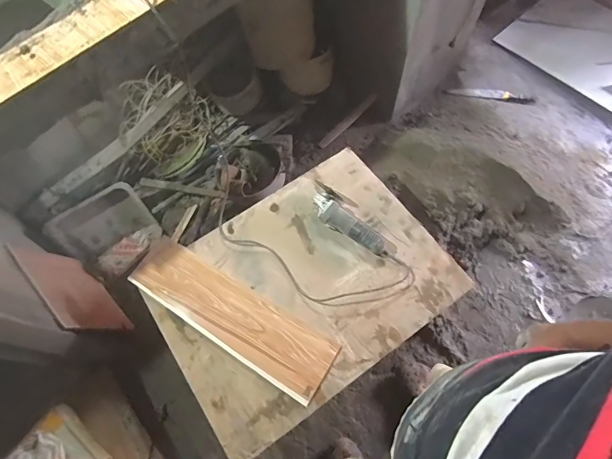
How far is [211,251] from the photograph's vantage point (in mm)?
1175

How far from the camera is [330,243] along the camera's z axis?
117.2 centimetres

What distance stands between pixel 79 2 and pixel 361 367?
42.21 inches

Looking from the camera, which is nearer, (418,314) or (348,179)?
(418,314)

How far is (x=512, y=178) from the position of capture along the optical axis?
1.52 metres

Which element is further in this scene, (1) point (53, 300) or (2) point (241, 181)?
(2) point (241, 181)

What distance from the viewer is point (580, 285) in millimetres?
1520

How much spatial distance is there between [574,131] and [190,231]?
72.31 inches

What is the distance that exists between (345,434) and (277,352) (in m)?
0.52

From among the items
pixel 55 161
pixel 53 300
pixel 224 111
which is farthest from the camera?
pixel 224 111

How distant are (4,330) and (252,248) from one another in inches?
25.40

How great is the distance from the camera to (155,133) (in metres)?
1.63

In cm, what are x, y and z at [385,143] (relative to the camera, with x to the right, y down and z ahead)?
(37.0, -39.9, 177.8)

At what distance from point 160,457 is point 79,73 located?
124.2 centimetres

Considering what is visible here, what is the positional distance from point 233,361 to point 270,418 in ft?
0.57

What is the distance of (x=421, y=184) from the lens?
1.55m

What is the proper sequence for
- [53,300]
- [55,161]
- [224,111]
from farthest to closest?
[224,111]
[55,161]
[53,300]

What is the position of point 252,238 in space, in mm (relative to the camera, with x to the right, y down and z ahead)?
(-166, 28, 1187)

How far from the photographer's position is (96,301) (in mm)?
1392

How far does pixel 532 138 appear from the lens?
1807mm

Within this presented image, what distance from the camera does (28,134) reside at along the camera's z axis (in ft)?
2.56

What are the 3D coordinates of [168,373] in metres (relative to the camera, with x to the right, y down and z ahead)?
(-0.484, 0.509, 1.354)

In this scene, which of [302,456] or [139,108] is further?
[139,108]
